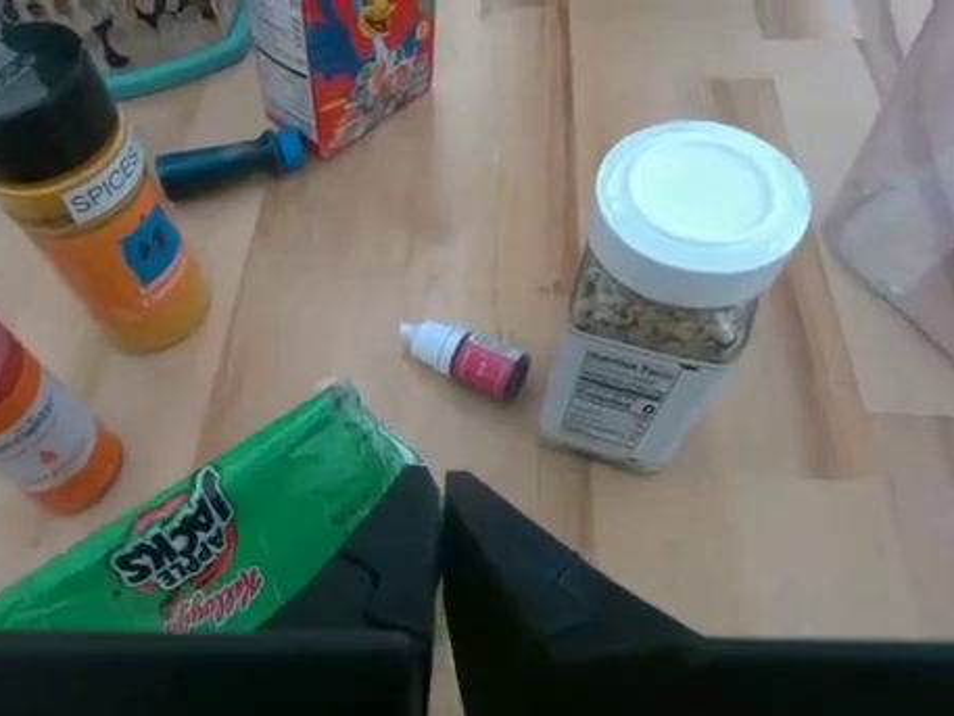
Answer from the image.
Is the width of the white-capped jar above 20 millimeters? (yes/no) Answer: Yes
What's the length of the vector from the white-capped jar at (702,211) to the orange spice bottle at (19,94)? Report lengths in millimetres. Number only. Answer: 171
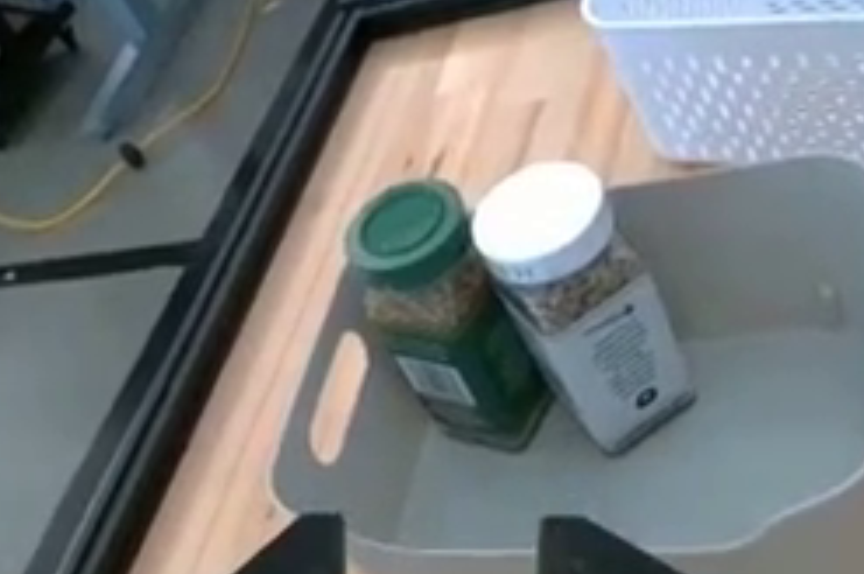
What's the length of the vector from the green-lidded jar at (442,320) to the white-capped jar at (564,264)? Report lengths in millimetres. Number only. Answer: 52
